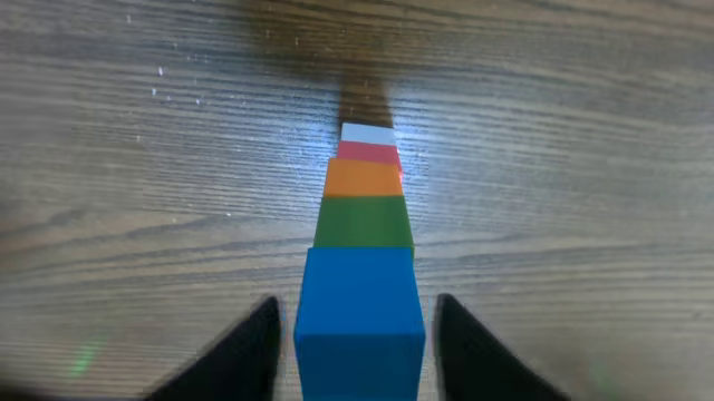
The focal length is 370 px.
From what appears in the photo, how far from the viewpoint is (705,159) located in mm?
191

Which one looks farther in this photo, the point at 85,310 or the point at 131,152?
the point at 85,310

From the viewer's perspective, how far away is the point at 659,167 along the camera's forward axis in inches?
7.61

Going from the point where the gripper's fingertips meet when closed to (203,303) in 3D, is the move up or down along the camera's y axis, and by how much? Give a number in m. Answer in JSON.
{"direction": "down", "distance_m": 0.036}

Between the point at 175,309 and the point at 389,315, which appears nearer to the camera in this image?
the point at 389,315

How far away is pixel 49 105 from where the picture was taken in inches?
6.87

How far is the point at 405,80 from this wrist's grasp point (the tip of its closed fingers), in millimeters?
115

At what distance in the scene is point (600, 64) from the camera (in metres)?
0.17

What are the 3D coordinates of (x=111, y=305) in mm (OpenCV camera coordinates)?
(-165, 69, 245)

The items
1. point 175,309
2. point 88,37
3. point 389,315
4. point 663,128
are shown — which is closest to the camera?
point 389,315

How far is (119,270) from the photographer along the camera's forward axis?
0.23 m

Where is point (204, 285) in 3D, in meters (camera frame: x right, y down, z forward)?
(-0.097, 0.053, 0.235)

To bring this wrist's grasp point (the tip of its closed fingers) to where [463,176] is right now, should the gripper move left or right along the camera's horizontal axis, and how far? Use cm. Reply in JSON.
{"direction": "right", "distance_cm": 5.8}

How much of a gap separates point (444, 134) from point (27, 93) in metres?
0.20

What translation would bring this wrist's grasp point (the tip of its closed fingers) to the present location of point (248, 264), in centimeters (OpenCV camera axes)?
(-6.7, 0.7, 12.7)

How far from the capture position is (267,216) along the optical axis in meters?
0.21

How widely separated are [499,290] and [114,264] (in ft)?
0.80

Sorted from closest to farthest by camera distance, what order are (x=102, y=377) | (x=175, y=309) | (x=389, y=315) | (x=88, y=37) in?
(x=389, y=315) < (x=88, y=37) < (x=175, y=309) < (x=102, y=377)

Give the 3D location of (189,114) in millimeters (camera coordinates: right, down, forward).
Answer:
(-81, -44, 177)

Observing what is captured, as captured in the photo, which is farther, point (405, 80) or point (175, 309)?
point (175, 309)

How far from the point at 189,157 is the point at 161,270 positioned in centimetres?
8.5

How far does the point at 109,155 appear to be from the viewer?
188mm

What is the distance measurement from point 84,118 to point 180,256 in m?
0.09

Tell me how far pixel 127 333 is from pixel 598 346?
0.34m

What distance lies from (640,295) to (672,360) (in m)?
0.08

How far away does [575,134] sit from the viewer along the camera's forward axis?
183 millimetres

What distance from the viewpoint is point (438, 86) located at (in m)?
0.17
